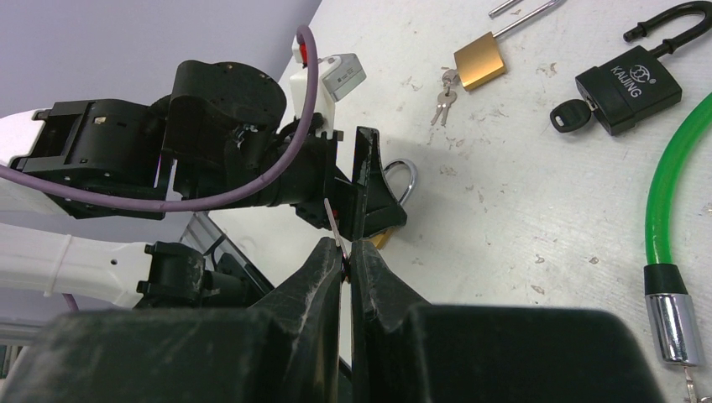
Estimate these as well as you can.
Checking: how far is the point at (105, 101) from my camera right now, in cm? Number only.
26.5
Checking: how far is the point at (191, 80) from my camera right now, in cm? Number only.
22.4
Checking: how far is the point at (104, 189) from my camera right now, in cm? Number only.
24.5
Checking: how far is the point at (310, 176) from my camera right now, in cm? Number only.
32.3
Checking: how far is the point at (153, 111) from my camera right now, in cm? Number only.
27.8
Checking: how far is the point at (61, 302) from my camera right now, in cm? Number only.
63.2
